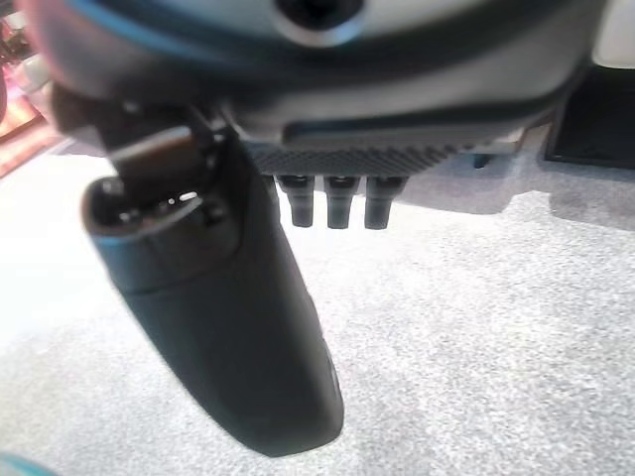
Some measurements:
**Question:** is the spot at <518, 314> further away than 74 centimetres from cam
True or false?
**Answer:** False

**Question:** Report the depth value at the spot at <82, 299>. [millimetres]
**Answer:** 743 millimetres

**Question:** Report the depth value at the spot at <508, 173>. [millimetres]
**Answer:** 635 millimetres

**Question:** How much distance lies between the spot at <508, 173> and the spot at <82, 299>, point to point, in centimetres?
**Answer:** 103.7 centimetres

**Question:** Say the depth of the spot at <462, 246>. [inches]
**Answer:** 21.2 inches

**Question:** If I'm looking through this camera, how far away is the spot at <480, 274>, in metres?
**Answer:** 0.492 metres

